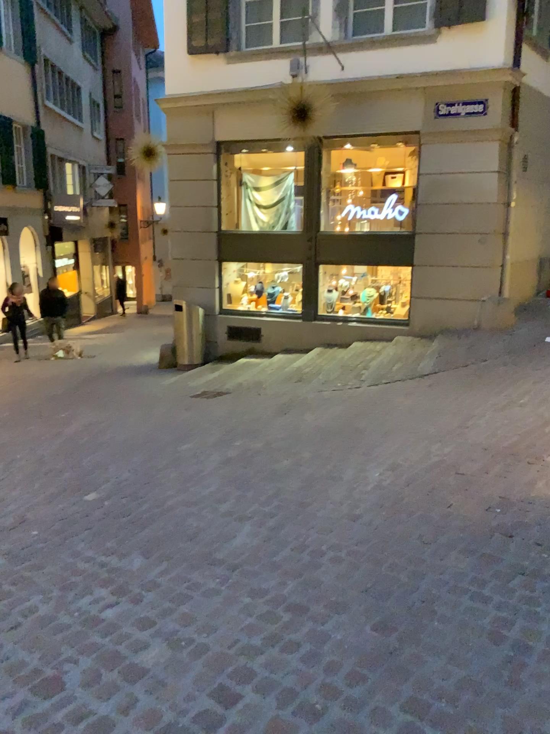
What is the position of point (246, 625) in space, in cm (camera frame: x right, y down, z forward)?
(-10, 101, 231)

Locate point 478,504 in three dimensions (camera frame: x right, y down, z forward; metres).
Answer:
(1.12, 0.80, 3.33)

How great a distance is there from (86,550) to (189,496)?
80 cm

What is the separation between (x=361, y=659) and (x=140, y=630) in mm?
829

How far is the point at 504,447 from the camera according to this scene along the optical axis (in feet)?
13.9

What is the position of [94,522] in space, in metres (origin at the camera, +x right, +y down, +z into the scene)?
(-0.99, 0.90, 3.36)

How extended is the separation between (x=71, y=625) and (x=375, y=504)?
172cm

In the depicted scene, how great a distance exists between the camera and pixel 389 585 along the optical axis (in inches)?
101

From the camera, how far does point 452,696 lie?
191 centimetres

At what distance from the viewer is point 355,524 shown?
3.15 meters

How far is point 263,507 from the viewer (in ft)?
11.3

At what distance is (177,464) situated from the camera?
14.2ft

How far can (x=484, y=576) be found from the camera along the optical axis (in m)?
2.62

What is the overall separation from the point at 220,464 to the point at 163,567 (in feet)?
4.85

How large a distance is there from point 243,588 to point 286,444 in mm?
2105

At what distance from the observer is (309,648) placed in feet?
7.09

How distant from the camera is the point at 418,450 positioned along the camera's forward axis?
430 cm
